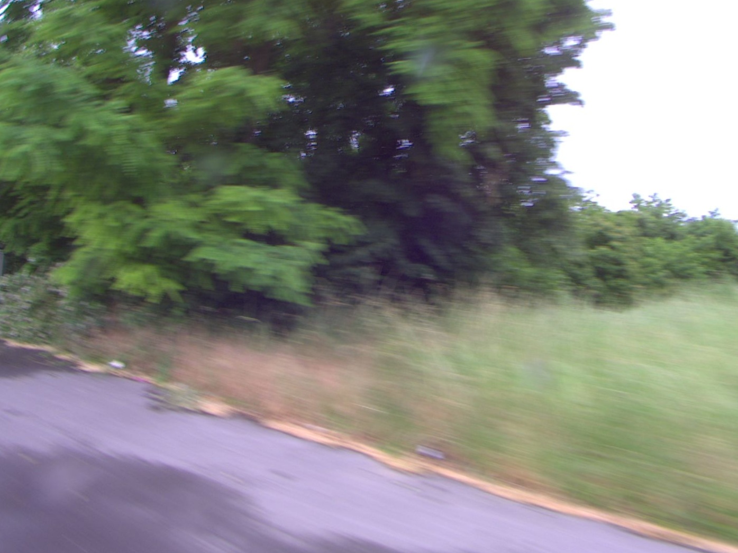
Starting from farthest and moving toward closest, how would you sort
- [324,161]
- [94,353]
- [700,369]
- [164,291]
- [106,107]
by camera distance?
[324,161] > [164,291] > [94,353] > [700,369] > [106,107]

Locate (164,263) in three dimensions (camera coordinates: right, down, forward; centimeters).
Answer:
(-248, -16, 632)

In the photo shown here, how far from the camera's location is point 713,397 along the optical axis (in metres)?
4.60

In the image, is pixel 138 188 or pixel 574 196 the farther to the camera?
pixel 574 196

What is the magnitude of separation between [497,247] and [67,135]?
6379mm

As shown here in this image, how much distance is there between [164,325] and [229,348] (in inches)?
39.3

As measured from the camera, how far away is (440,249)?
1033 centimetres

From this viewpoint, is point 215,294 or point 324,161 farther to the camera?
point 324,161

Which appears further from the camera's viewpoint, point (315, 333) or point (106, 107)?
point (315, 333)

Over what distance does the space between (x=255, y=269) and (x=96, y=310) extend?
9.67 feet

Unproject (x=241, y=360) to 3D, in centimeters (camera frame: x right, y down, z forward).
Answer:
(-132, 83, 535)

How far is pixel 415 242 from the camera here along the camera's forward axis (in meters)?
10.3

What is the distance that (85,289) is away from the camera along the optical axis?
271 inches

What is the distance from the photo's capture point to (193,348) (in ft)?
20.1

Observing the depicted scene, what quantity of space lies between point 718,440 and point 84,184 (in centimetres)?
662

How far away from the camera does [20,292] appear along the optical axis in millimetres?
7593

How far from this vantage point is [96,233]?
593 centimetres

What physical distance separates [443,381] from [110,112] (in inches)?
162

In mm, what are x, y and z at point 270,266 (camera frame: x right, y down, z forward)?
(-970, -97, 5114)

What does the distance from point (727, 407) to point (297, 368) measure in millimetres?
3933

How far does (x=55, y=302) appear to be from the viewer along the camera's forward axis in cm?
722

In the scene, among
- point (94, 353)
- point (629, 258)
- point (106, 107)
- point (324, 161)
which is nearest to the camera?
point (106, 107)

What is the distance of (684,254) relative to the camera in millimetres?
16203
